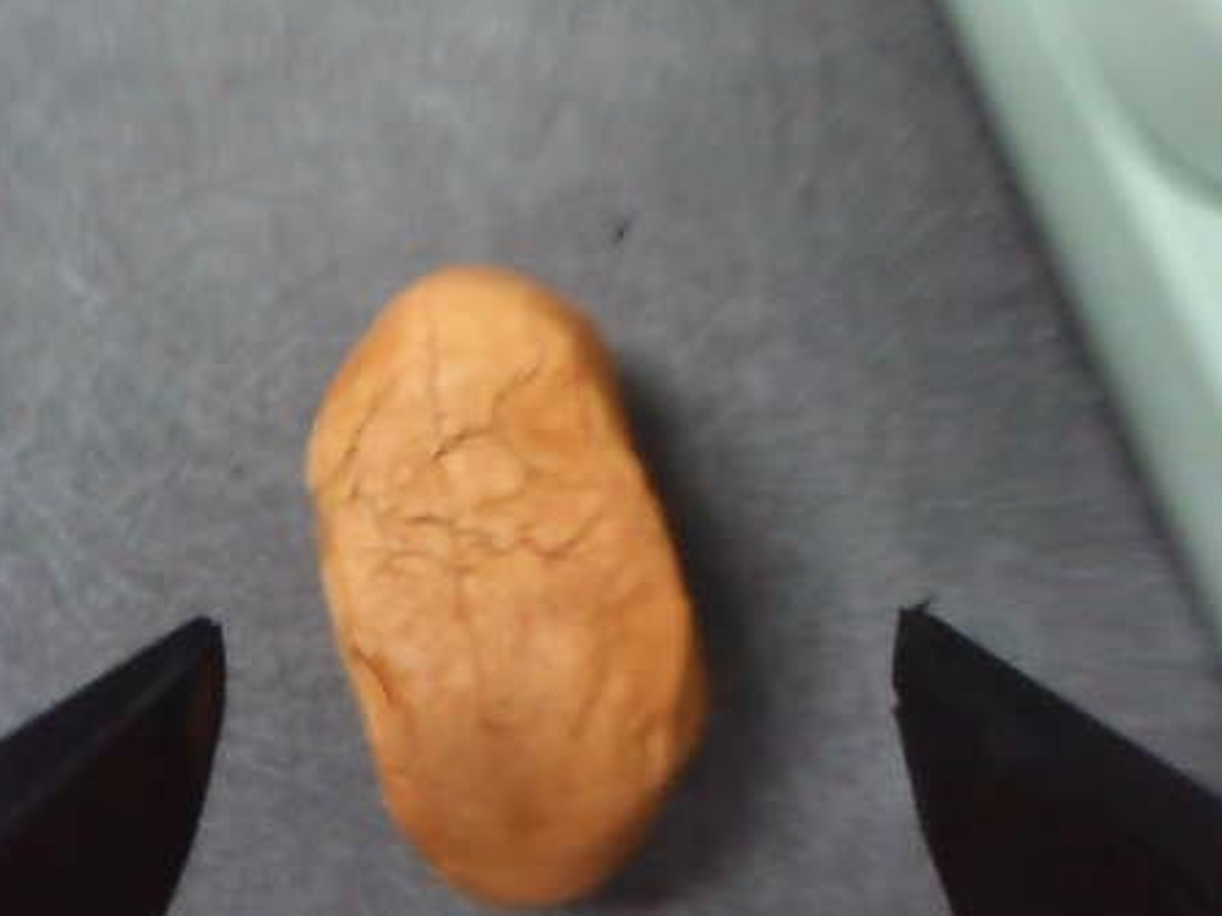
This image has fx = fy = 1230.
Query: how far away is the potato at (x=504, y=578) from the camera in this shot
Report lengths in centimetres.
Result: 16.4 centimetres
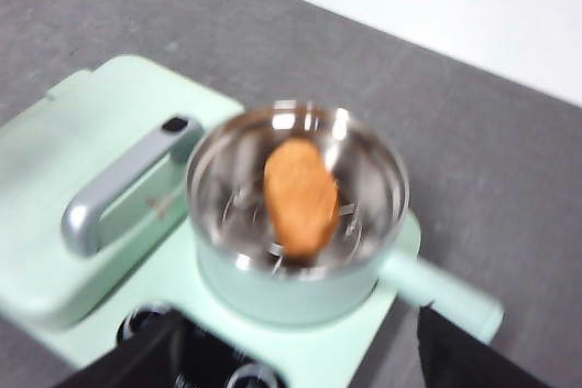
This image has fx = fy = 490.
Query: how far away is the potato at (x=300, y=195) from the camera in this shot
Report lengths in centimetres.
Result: 33.7 centimetres
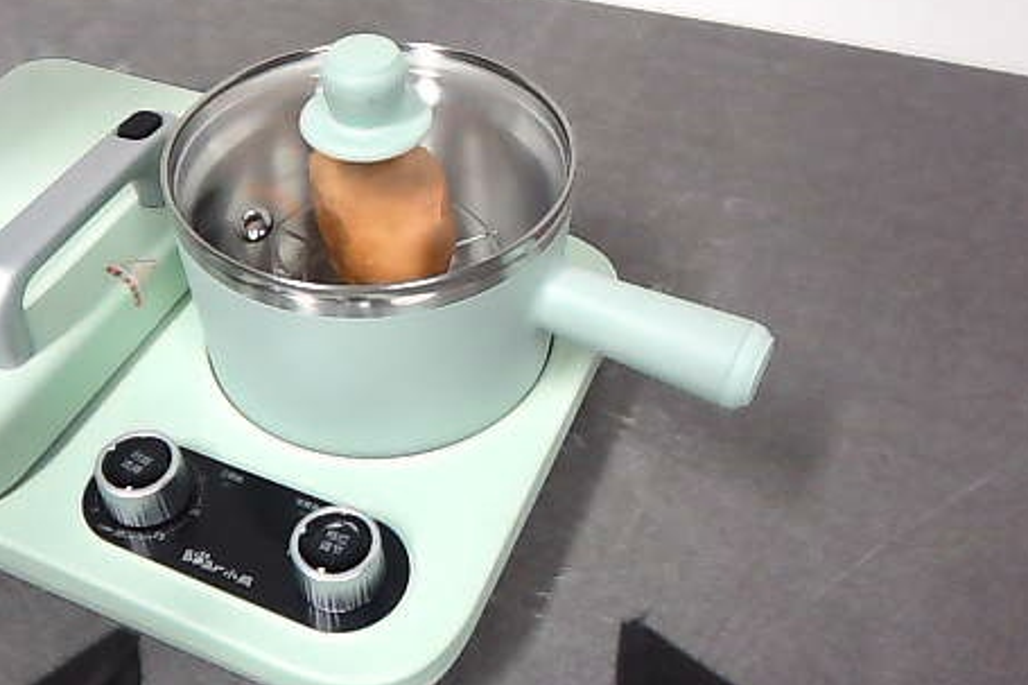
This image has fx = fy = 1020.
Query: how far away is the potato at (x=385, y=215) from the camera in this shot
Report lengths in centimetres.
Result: 38.2 centimetres
